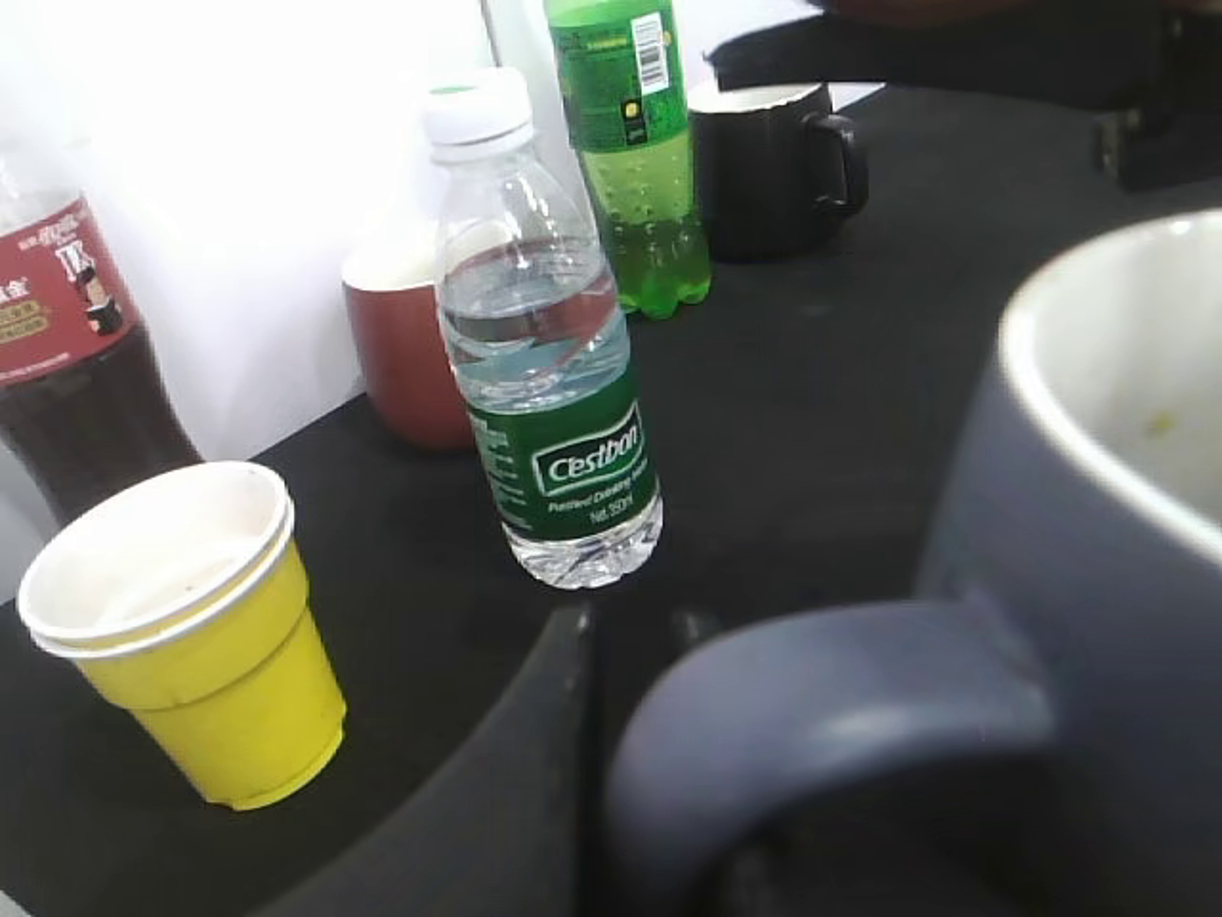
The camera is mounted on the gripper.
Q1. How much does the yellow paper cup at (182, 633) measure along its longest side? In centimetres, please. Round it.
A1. 9 cm

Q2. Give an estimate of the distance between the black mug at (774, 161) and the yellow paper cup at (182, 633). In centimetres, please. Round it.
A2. 36 cm

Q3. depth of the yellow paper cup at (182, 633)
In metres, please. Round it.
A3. 0.23 m

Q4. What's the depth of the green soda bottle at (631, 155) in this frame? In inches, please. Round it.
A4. 17 in

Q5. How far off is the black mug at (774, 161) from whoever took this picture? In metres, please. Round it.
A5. 0.47 m

